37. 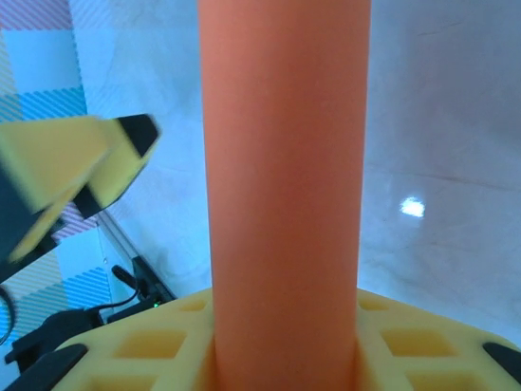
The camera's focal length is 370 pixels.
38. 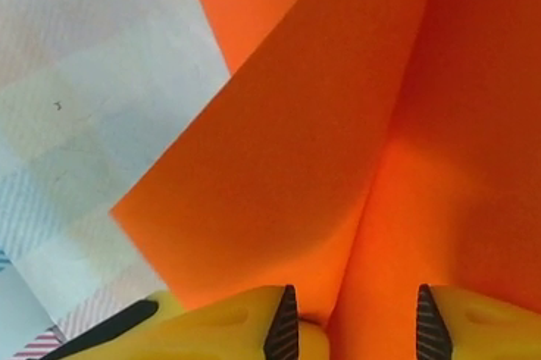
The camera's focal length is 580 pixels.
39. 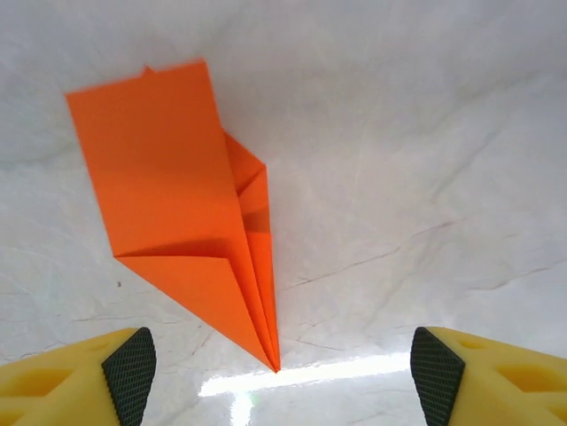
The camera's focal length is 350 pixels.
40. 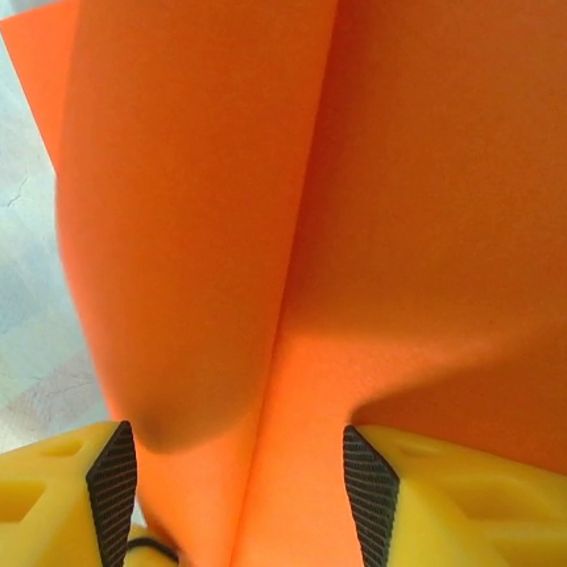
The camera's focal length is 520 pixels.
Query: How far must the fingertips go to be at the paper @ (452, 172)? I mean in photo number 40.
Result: around 2.4 in
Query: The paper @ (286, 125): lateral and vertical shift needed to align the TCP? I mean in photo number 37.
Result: 0.0 in to the right, 2.1 in up
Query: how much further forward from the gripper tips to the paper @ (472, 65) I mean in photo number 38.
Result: around 0.3 in
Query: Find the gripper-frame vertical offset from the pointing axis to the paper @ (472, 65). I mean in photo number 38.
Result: 1.6 in up
